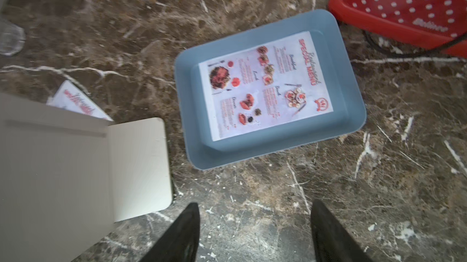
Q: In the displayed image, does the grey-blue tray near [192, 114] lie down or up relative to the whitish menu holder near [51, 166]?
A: up
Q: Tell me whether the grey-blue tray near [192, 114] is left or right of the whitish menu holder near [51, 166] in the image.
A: right
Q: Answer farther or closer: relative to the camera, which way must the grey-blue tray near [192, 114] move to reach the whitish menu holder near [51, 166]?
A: closer
